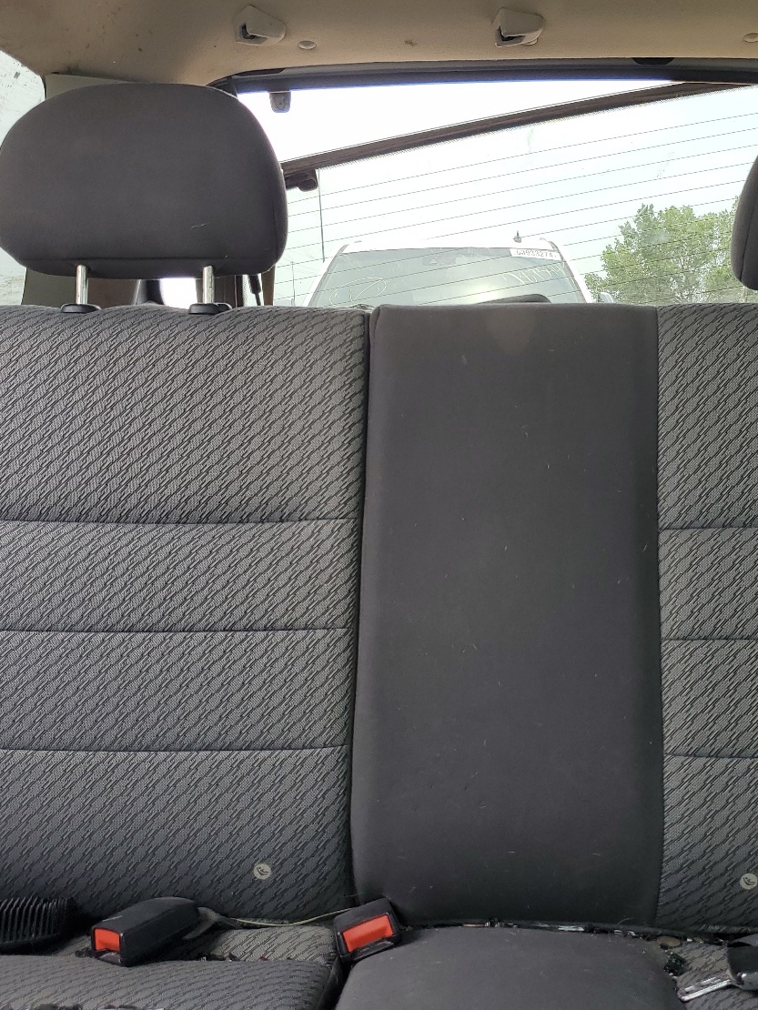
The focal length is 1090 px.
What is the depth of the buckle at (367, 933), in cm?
88.0
